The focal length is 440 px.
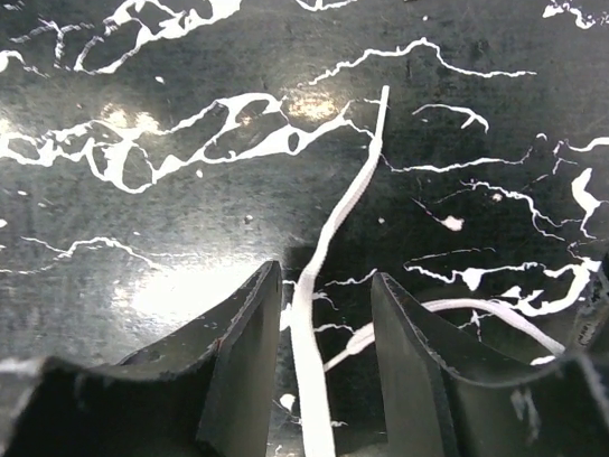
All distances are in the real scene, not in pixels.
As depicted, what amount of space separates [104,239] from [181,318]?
0.142 ft

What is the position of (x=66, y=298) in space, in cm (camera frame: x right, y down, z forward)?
(-9.3, 2.7, 17.6)

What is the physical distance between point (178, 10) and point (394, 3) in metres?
0.082

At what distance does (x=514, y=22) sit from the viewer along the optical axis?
153mm

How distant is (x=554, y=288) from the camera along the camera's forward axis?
0.153 m

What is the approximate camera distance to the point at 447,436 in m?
0.060

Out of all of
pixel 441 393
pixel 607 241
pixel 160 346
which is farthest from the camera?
pixel 607 241

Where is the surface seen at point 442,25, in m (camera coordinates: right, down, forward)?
(0.050, -0.074, 0.156)

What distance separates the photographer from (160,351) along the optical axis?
0.083 metres

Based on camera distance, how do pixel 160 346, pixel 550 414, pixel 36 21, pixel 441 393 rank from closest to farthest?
pixel 550 414
pixel 441 393
pixel 160 346
pixel 36 21

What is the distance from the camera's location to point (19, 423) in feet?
0.109

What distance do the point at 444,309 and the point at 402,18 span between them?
0.108 m

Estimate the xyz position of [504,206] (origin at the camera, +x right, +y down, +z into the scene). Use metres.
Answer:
(0.072, -0.008, 0.155)

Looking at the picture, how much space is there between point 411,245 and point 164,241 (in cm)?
9.3

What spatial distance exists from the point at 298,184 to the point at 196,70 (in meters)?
0.059

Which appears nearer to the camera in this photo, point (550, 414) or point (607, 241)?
point (550, 414)

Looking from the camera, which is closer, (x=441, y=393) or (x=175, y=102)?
(x=441, y=393)

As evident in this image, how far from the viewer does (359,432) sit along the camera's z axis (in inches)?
6.40

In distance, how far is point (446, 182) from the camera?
15.7cm

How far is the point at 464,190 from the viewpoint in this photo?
156 mm

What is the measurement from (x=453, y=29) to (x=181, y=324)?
14.9cm

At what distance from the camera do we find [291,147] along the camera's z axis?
16.4 cm

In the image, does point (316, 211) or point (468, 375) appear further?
point (316, 211)
